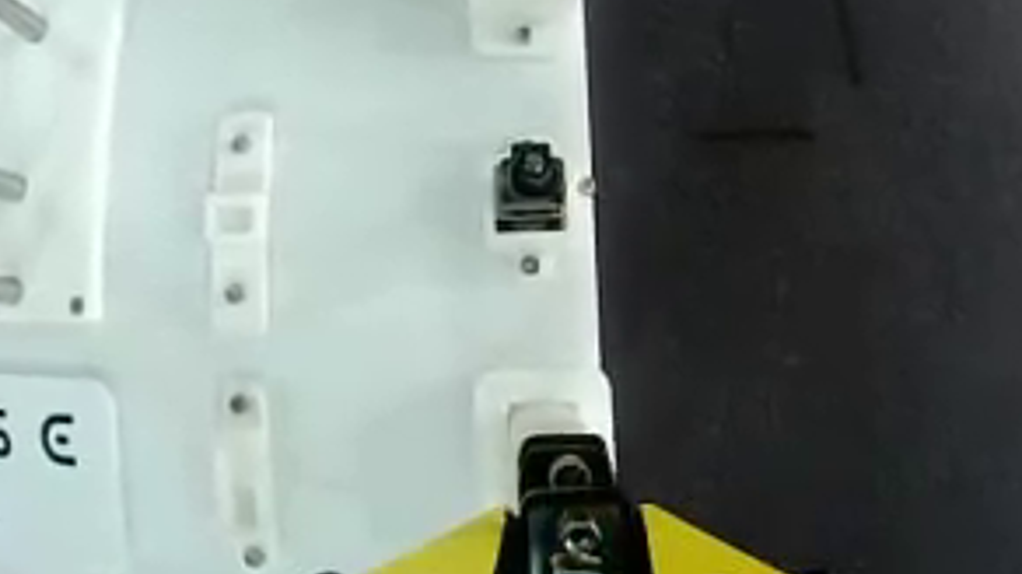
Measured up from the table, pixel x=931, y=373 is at 0.000m.
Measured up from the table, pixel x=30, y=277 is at 0.015m.
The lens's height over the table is 0.199m.
